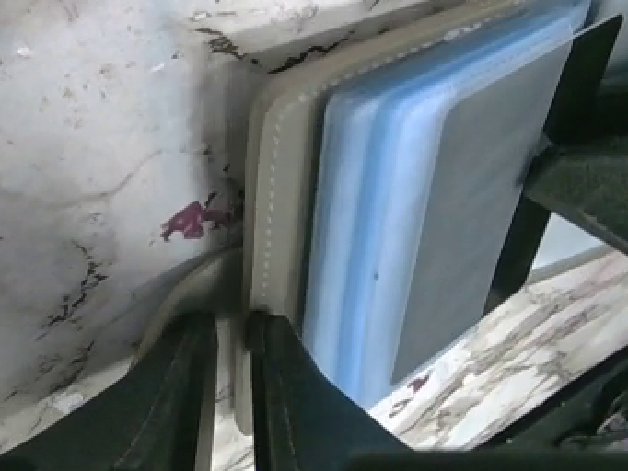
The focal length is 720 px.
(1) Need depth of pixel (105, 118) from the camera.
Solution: 10.7cm
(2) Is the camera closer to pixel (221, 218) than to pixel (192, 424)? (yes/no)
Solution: No
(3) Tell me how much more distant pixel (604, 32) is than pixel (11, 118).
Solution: 5.7cm
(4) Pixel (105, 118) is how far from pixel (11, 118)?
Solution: 1.4cm
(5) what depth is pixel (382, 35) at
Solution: 12.9cm
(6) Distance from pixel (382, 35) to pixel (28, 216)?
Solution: 6.8cm
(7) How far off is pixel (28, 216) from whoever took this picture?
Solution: 10.9cm
